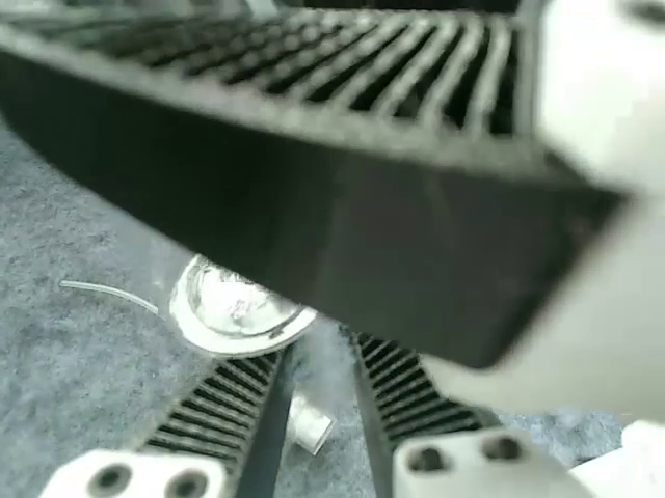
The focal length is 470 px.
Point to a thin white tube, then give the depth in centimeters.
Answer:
[104, 288], 23.3 centimeters

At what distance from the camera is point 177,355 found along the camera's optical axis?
0.731 feet

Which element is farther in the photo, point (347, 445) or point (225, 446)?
point (347, 445)

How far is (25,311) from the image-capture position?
219 millimetres

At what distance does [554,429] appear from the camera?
9.33 inches

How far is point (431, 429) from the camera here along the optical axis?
87 mm

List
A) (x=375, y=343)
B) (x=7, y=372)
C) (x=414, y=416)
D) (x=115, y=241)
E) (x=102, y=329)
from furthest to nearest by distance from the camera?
1. (x=115, y=241)
2. (x=102, y=329)
3. (x=7, y=372)
4. (x=375, y=343)
5. (x=414, y=416)

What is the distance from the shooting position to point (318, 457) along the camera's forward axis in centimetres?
20.9

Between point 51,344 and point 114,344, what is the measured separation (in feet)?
0.086

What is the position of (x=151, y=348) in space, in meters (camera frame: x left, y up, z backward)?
(0.085, -0.047, -0.222)

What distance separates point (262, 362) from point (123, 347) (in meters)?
0.139

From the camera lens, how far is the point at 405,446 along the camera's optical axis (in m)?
0.078

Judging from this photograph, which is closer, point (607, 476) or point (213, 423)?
point (213, 423)

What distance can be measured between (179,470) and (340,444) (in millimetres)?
154

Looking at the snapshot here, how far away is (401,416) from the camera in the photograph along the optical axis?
90mm

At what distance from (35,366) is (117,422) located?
0.147 ft

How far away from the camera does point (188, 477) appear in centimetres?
7.3

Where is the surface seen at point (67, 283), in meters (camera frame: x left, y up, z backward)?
(0.131, -0.017, -0.232)
